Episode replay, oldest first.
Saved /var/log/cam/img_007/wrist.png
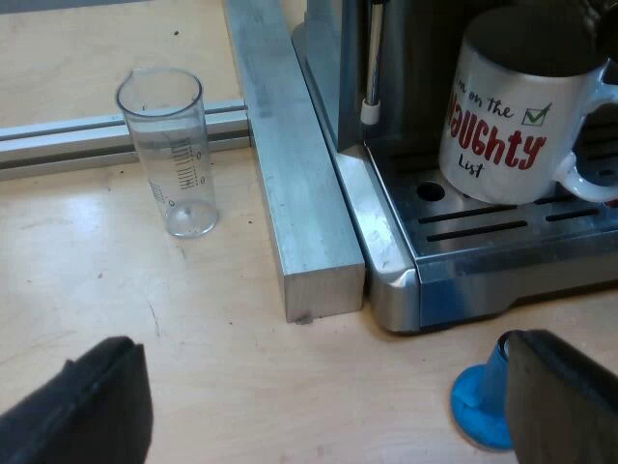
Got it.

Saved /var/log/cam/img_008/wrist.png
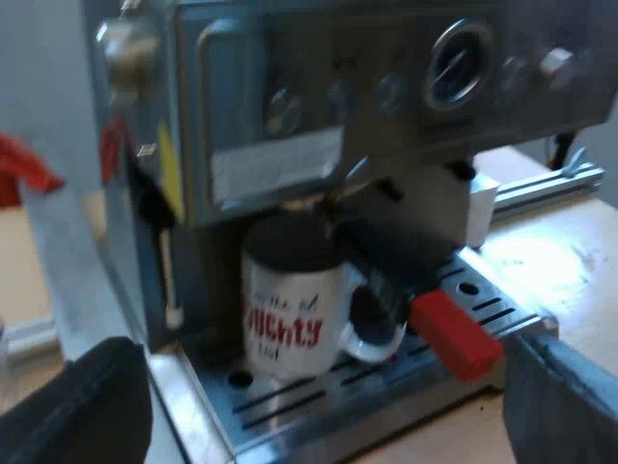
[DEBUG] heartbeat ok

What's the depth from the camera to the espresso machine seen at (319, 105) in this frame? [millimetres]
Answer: 279 millimetres
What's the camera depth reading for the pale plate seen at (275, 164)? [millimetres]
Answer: 284 millimetres
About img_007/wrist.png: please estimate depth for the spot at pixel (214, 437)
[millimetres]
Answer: 332 millimetres
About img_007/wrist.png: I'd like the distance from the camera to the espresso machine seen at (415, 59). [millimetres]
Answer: 373 millimetres
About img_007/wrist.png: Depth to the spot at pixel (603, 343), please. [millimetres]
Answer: 372 millimetres
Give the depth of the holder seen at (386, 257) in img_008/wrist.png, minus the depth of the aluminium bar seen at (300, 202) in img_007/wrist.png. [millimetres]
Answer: -73 millimetres
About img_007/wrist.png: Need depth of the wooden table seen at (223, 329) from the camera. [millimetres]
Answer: 379 millimetres
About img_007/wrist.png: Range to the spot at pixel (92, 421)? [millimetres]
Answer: 94 millimetres
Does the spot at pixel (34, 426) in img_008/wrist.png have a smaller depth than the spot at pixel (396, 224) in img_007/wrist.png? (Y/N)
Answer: Y
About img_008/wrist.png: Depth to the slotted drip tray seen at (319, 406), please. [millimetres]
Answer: 406 millimetres
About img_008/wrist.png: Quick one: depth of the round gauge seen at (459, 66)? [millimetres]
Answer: 312 millimetres
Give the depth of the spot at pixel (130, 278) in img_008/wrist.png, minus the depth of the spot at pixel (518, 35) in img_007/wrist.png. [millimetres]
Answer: 116 millimetres
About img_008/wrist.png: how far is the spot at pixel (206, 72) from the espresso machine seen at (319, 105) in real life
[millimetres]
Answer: 59 millimetres
